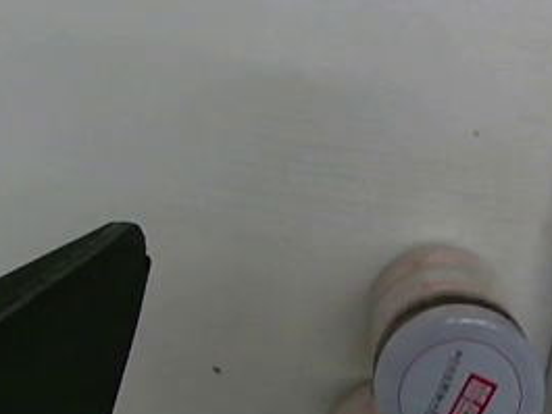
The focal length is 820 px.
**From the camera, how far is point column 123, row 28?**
I'd estimate 368 mm.

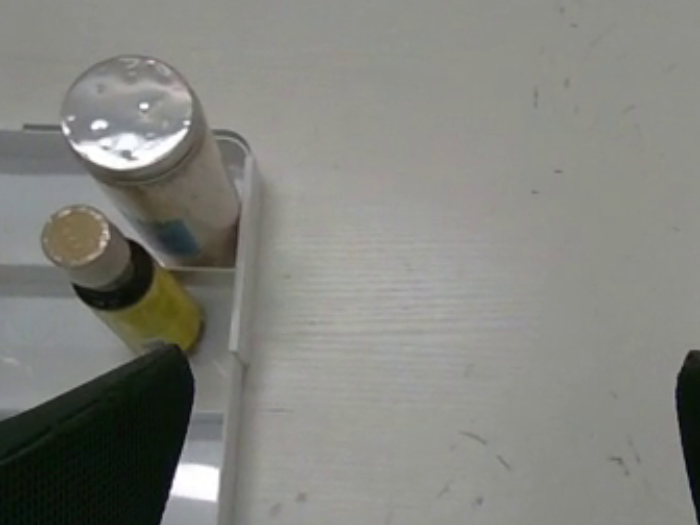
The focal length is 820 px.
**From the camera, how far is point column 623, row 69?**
I'd estimate 540 mm.

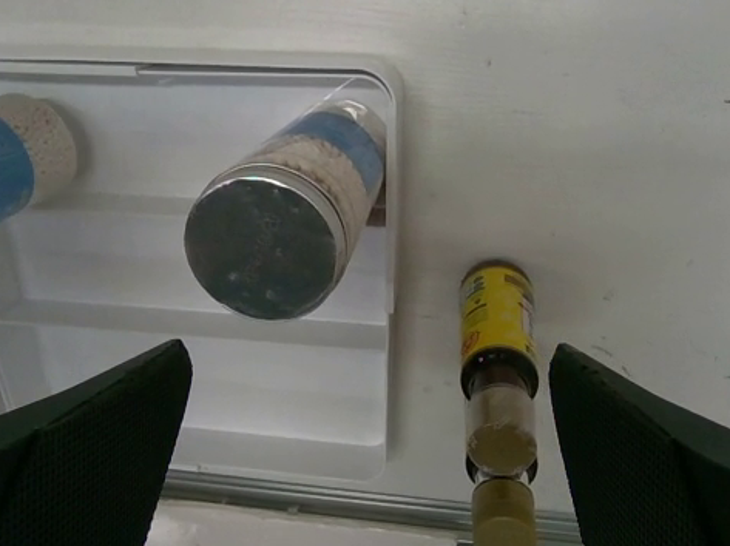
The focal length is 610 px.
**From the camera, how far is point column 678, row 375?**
I'd estimate 375 mm.

